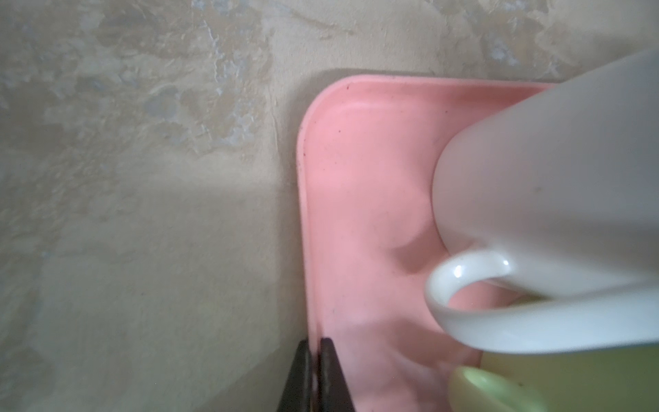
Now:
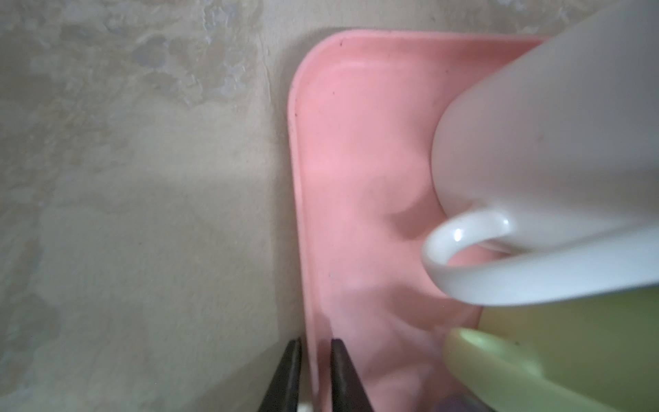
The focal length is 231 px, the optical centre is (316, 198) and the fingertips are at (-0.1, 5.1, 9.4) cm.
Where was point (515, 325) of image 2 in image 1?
[517, 368]
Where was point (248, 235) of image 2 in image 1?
[252, 284]
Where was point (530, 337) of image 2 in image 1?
[534, 379]
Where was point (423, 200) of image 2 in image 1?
[425, 234]
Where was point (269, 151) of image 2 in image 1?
[275, 199]
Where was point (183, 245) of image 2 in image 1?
[185, 295]
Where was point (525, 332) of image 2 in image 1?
[528, 374]
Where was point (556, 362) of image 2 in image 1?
[561, 404]
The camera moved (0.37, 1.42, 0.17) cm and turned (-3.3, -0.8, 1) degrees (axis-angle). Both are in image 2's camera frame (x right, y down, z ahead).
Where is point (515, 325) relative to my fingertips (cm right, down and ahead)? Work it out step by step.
In image 1: (517, 368)
Lens distortion: small, but non-square pixels can throw off triangulation
Depth ≈ 9.7 cm
Right of the camera ≈ 8.4 cm
Down from the camera ≈ 5.0 cm
Offset = (right, down, depth) - fingertips = (8.4, 5.0, 9.7) - (-0.1, 5.1, 9.4) = (8.5, -0.1, 0.3) cm
Between the fingers? no
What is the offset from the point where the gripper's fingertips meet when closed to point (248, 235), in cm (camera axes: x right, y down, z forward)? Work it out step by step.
In image 1: (252, 284)
Lens distortion: small, but non-square pixels can throw off triangulation
Depth ≈ 9.9 cm
Right of the camera = (x - centre x) × depth / focal length = (248 - 316) × 9.9 / 231 = -2.9 cm
Down from the camera = (y - centre y) × depth / focal length = (235 - 198) × 9.9 / 231 = 1.6 cm
Offset = (right, down, depth) - fingertips = (-2.9, 1.6, 9.9) - (-0.1, 5.1, 9.4) = (-2.8, -3.5, 0.5) cm
Between the fingers? no
